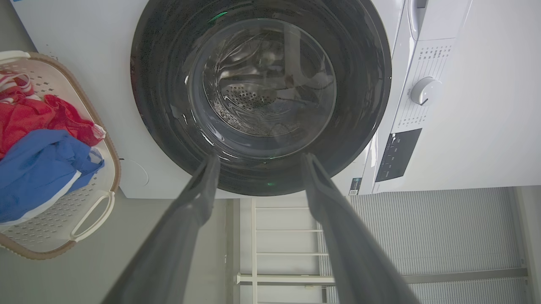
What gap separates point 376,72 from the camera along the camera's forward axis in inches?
14.56

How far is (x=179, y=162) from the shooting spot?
0.48 meters

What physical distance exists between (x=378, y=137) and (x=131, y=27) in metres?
0.56

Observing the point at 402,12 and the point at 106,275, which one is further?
the point at 106,275

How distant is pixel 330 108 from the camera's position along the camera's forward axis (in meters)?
0.45

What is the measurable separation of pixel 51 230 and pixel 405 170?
2.645ft

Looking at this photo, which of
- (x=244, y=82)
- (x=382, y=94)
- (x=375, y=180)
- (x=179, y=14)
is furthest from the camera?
(x=375, y=180)

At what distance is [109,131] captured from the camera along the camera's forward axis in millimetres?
499

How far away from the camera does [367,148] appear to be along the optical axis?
50.1 centimetres

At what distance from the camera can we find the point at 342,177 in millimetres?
554

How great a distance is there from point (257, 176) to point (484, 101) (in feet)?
1.88

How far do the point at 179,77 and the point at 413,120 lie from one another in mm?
519

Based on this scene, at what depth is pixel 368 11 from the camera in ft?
1.06

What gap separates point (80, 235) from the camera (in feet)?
1.18

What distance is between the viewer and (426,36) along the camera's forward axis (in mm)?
366

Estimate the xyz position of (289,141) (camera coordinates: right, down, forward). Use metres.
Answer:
(0.051, -0.013, 0.509)

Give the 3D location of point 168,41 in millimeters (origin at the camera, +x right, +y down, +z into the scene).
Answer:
(-173, -183, 353)

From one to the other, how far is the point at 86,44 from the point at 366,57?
1.741 ft

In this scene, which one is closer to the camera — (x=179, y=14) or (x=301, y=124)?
(x=179, y=14)

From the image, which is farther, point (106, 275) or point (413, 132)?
point (106, 275)

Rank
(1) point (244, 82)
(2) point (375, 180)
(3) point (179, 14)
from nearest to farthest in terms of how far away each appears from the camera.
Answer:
(3) point (179, 14) → (1) point (244, 82) → (2) point (375, 180)

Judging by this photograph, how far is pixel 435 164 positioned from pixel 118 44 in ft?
2.71

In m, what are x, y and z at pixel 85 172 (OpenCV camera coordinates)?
(-0.391, 0.056, 0.429)
